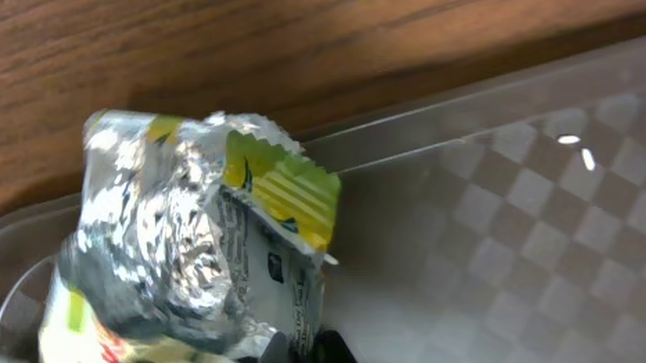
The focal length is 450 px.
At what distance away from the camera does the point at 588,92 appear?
148mm

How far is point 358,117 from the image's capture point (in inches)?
5.83

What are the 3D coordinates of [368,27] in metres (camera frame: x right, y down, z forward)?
(0.015, -0.051, 0.151)

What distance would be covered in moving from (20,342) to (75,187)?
0.05m

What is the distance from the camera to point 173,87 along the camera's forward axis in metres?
0.15

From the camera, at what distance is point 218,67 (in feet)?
0.49

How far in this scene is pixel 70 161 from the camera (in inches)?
5.69

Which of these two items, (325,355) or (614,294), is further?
(614,294)

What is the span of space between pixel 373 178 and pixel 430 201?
0.02 meters

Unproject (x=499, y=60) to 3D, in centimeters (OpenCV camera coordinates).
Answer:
(5.8, -4.0, 15.1)

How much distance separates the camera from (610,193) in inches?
5.77

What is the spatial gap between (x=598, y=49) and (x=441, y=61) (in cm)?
5.2

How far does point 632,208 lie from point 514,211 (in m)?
0.04

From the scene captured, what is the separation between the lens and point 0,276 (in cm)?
13.8

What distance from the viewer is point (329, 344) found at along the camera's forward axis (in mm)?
83

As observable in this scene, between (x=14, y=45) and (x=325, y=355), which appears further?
(x=14, y=45)

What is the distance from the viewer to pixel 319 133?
14.6cm

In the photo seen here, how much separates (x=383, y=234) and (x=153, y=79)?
9.1cm

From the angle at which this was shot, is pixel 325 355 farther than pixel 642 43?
No

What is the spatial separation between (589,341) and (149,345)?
0.13m

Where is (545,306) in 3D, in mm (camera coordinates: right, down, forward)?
(71, 40, 144)
